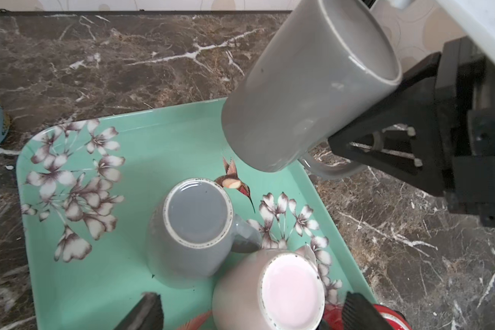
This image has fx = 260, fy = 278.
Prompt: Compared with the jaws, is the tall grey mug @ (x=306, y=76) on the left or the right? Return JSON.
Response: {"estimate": "right"}

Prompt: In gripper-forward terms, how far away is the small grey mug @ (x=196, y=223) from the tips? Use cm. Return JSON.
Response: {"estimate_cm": 8.6}

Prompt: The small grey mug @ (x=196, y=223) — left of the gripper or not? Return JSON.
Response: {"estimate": true}

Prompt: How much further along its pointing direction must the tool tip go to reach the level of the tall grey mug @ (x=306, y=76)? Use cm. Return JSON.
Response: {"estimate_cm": 9.0}

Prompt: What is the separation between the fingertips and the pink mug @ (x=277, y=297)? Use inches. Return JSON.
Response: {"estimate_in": 3.7}

